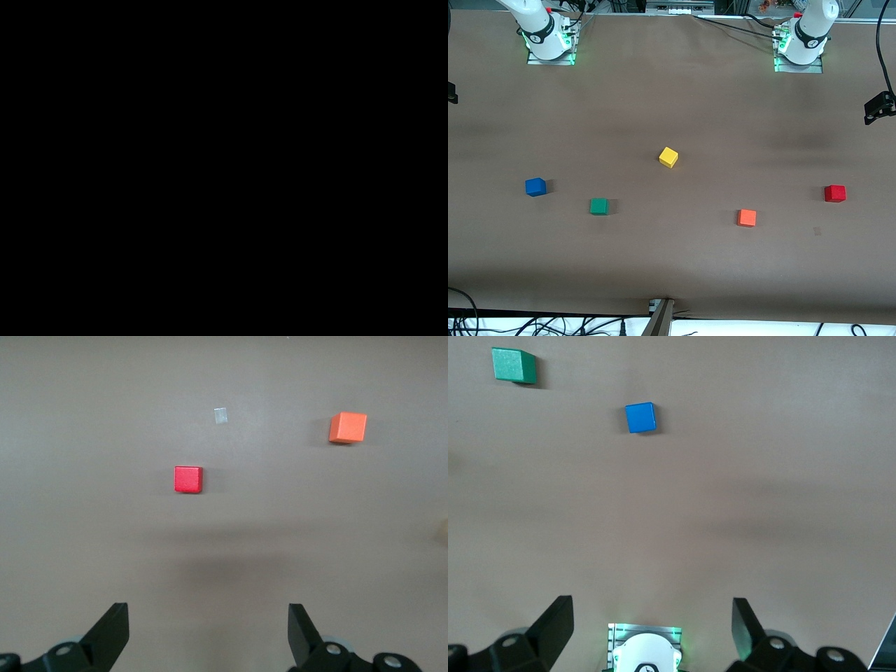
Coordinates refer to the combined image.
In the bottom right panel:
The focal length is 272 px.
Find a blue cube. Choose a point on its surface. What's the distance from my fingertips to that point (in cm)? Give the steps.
Where the fingertips would meet: pixel (656, 603), depth ≈ 16.4 cm
Blue cube: pixel (640, 418), depth ≈ 49.8 cm
Forward = object depth − fingertip depth = 49.8 − 16.4 = 33.4 cm
Right of the fingertips ≈ -5.0 cm
Down from the fingertips ≈ -22.0 cm
Distance = √(forward² + right² + down²) = √(33.4² + (-5.0)² + (-22.0)²) = 40.3 cm
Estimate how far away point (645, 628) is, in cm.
72.1
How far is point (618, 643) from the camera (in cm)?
73.9
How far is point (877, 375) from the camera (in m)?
0.533
